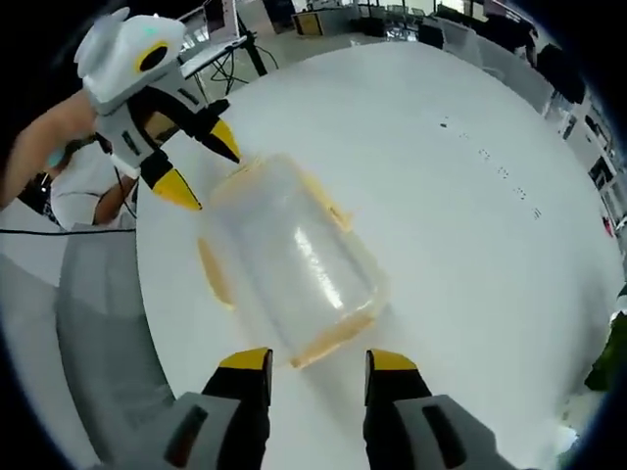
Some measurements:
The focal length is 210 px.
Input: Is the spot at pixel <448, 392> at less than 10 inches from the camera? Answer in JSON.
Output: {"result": true}
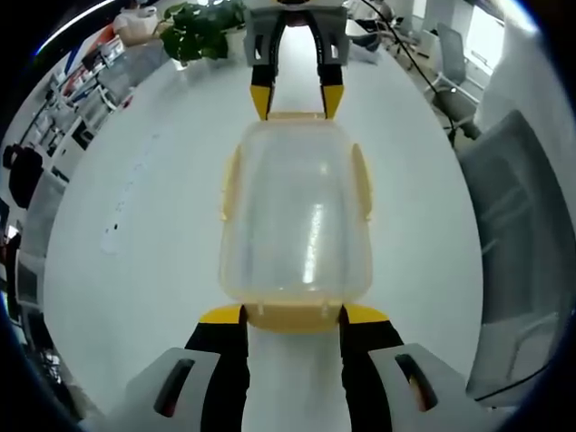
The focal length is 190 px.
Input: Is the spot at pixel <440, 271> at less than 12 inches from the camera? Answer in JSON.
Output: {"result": true}
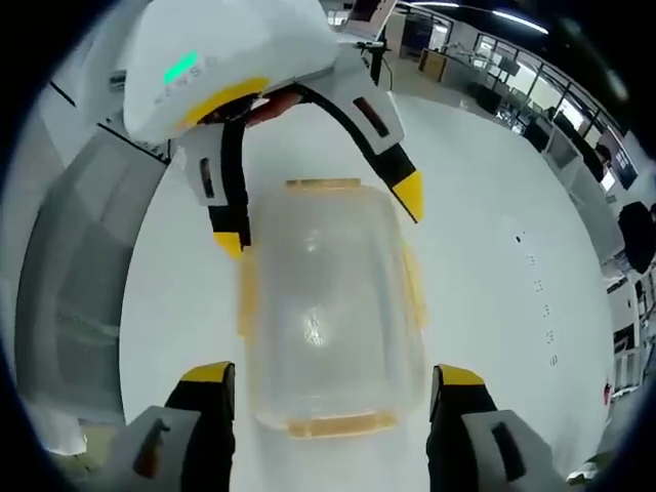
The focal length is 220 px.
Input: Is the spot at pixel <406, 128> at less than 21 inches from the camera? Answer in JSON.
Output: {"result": true}
